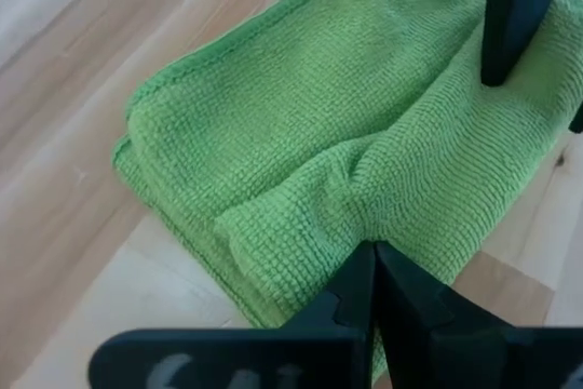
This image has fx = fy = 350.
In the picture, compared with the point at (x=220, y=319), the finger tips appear higher.
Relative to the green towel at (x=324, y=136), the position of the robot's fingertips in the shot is lower.
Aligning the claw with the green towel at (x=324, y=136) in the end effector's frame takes 0.6in left and 1.3in up.
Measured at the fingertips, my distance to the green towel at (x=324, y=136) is 1.8in.
